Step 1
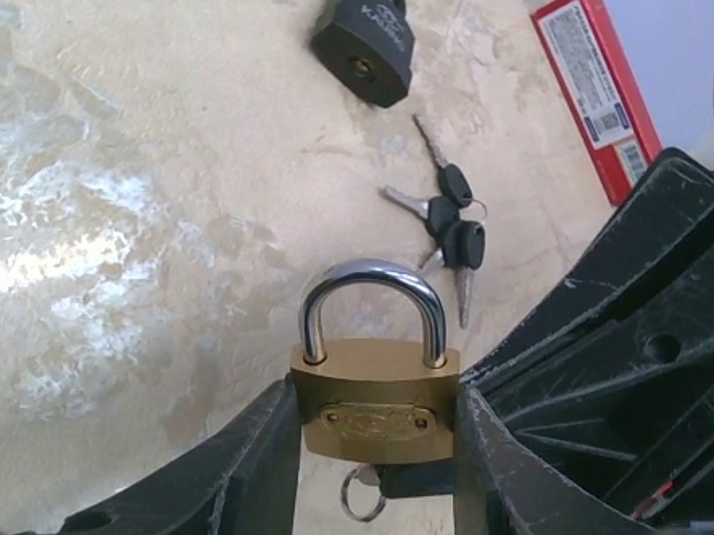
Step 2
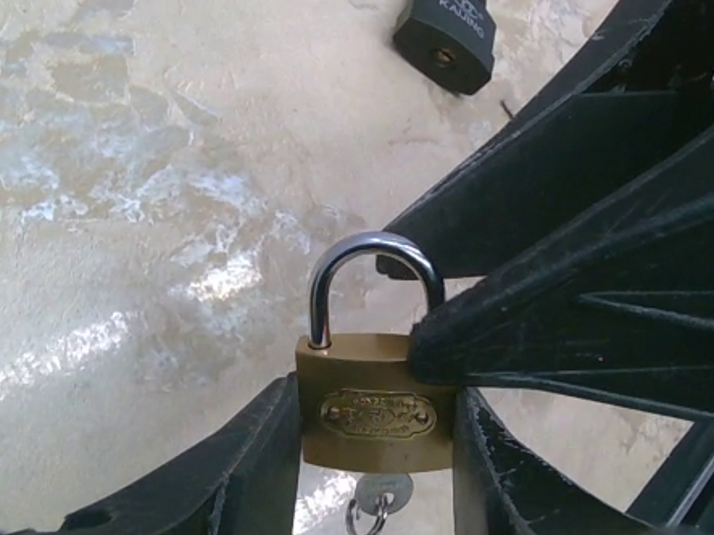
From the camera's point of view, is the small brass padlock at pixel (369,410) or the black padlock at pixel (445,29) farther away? The black padlock.
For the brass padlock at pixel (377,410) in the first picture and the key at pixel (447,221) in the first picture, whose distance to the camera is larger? The key.
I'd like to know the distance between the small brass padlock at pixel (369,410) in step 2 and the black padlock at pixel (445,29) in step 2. 248 millimetres.
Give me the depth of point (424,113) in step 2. 343 millimetres.
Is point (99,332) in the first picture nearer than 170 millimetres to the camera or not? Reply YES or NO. NO.
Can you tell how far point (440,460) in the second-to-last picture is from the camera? 154 millimetres.
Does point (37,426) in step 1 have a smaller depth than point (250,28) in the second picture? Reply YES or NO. YES.
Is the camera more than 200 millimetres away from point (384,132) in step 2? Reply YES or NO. YES.
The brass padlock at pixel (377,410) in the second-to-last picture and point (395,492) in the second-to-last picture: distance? 31 millimetres.
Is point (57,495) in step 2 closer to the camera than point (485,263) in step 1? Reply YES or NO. YES.
